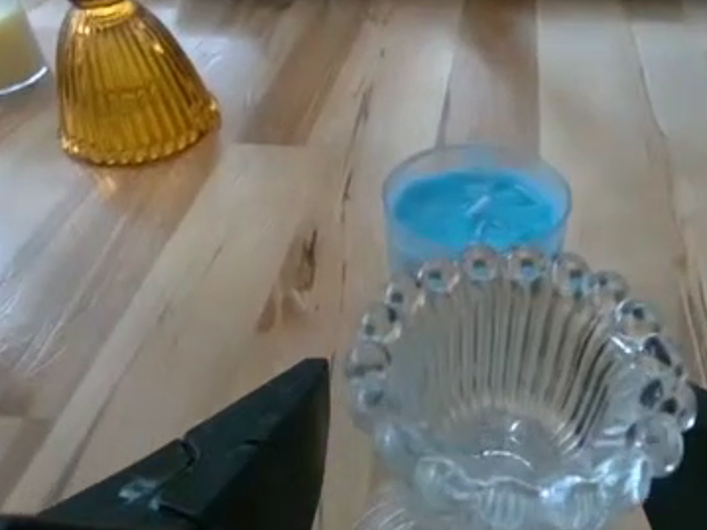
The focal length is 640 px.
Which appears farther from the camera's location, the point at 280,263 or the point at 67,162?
the point at 67,162

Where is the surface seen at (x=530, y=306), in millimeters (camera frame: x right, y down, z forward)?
(27, 6, 94)

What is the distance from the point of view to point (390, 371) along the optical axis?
3.54 inches

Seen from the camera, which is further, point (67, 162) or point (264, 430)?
point (67, 162)

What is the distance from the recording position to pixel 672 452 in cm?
7.6

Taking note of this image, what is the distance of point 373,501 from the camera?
0.160 meters

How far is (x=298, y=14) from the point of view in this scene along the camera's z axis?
422mm

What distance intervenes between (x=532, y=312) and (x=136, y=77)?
0.237 metres

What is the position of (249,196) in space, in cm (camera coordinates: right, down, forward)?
(-4.1, -2.8, 26.6)

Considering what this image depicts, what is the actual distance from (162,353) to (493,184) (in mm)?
114

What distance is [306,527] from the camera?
0.299 feet

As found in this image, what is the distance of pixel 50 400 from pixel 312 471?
0.129m

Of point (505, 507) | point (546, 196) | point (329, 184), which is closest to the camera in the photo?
point (505, 507)

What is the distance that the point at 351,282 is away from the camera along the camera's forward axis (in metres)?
0.221

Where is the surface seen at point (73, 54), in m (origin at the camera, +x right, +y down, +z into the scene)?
(-0.115, -0.087, 0.279)

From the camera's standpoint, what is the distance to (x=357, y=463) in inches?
6.61

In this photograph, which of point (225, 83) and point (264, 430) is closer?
point (264, 430)

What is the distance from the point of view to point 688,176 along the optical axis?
25.9 centimetres

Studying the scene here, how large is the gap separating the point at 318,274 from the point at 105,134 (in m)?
0.125

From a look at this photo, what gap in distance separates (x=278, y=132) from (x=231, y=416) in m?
0.236

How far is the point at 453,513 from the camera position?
0.079 metres

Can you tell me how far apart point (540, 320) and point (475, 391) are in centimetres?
1.6

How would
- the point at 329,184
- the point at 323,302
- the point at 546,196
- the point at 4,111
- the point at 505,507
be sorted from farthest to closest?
the point at 4,111 > the point at 329,184 > the point at 323,302 > the point at 546,196 > the point at 505,507
